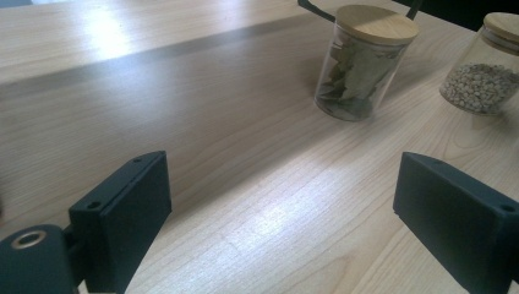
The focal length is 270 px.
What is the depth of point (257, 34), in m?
0.37
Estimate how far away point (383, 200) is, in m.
0.20
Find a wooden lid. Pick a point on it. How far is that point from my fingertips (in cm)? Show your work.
Where the fingertips would meet: at (281, 164), depth: about 11.4 cm
Wooden lid: at (373, 23), depth: about 20.7 cm
Ahead = object depth - fingertip depth = 20.7 - 11.4 = 9.3 cm
Right of the fingertips: about 8.0 cm
Down from the fingertips: about -10.4 cm
Distance = sqrt(ahead^2 + right^2 + down^2) = sqrt(9.3^2 + 8.0^2 + (-10.4)^2) = 16.1 cm
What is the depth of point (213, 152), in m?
0.21
